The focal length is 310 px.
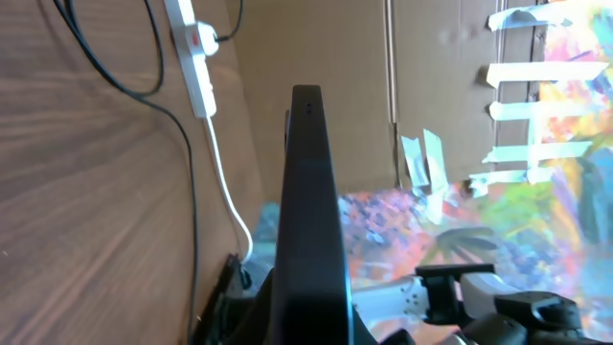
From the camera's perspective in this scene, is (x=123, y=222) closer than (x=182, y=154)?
Yes

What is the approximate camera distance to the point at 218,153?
2.143 feet

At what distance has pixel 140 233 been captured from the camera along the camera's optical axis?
0.360 meters

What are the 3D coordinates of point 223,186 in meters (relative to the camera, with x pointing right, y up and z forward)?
(-0.173, -0.028, 0.642)

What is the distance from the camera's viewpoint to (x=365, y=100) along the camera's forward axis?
94.1 cm

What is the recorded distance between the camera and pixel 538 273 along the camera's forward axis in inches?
45.26

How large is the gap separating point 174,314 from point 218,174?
0.291 m

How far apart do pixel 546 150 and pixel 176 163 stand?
1092mm

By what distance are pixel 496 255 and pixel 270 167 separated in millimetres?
876

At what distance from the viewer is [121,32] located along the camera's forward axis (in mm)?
369

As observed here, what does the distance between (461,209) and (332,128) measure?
1.727ft

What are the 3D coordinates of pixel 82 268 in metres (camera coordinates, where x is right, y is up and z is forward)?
(-0.200, -0.085, 0.274)

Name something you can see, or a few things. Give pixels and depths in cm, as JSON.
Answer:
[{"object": "cardboard wall", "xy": [316, 57], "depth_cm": 90.5}]

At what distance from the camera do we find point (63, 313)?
9.86 inches

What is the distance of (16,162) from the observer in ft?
0.746

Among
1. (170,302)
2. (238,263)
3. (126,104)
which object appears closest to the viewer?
(126,104)

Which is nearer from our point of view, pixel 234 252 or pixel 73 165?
pixel 73 165

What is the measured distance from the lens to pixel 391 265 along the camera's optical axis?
45.06 inches
